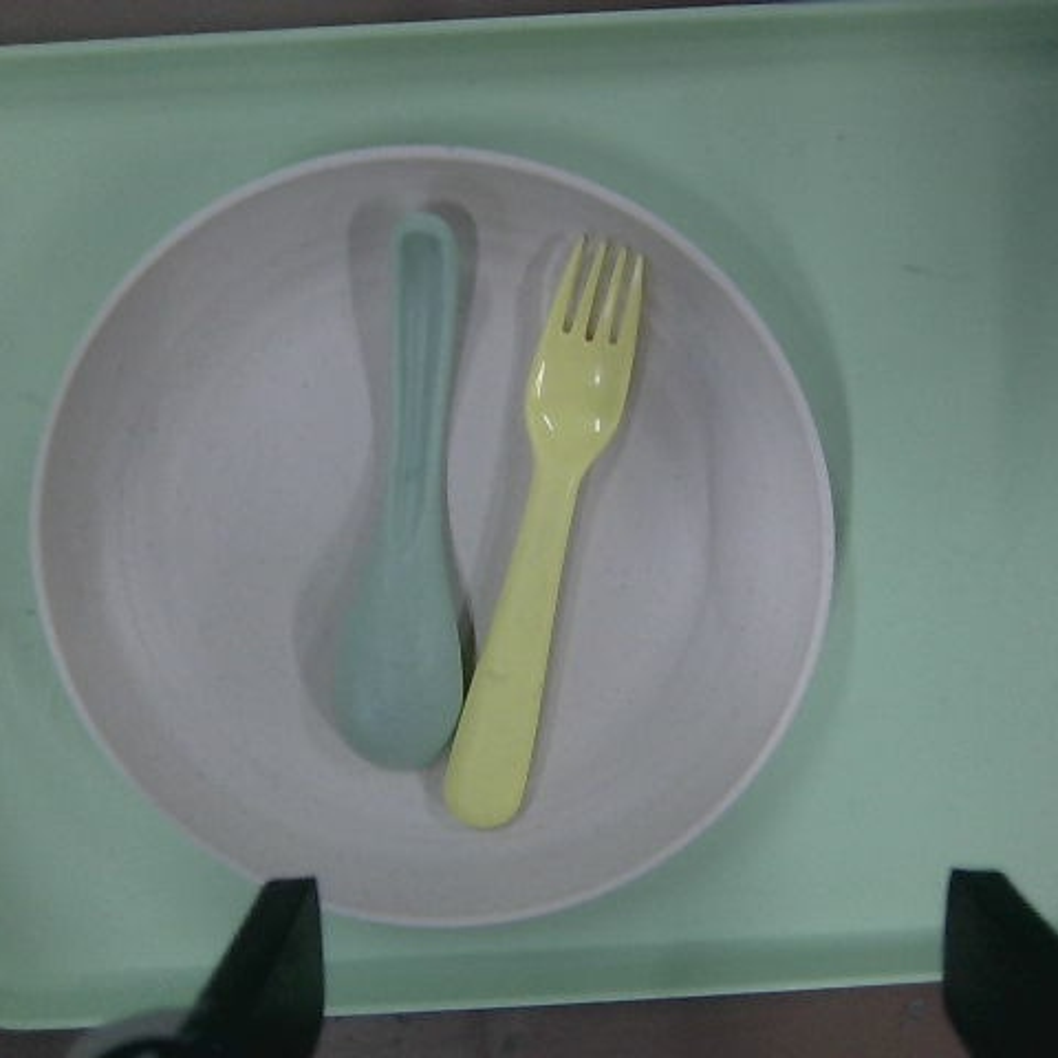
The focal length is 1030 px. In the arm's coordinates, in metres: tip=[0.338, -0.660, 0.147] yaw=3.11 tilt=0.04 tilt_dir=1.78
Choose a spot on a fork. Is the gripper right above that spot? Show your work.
Fork: pixel (578, 380)
Where the gripper would land: (590, 667)
Gap right in the picture ≈ -0.003 m
Gap up in the picture ≈ 0.080 m
Picture right, in the arm's axes = (cos(yaw), sin(yaw)) = (cos(3.11), sin(3.11)) = (-1.000, 0.032)
Picture up, in the arm's axes = (-sin(yaw), cos(yaw)) = (-0.032, -1.000)
Move = gap right × picture right + gap up × picture up = -0.003 × (-1.000, 0.032) + 0.080 × (-0.032, -1.000) = (0.000, -0.080) m
New position = tip + move = (0.338, -0.660) + (0.000, -0.080) = (0.338, -0.740) m
Length of the move = √(0.000² + (-0.080)²) = 0.080 m
Lined up (within 0.02 m)? 0.080 ≥ 0.02, so no
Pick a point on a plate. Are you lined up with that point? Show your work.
Plate: pixel (206, 486)
Where the gripper would land: (590, 667)
Gap right in the picture ≈ -0.101 m
Gap up in the picture ≈ 0.054 m
Picture right, in the arm's axes = (cos(yaw), sin(yaw)) = (cos(3.11), sin(3.11)) = (-1.000, 0.032)
Picture up, in the arm's axes = (-sin(yaw), cos(yaw)) = (-0.032, -1.000)
Move = gap right × picture right + gap up × picture up = -0.101 × (-1.000, 0.032) + 0.054 × (-0.032, -1.000) = (0.099, -0.057) m
New position = tip + move = (0.338, -0.660) + (0.099, -0.057) = (0.437, -0.717) m
Length of the move = √(0.099² + (-0.057)²) = 0.114 m
Lined up (within 0.02 m)? 0.114 ≥ 0.02, so no
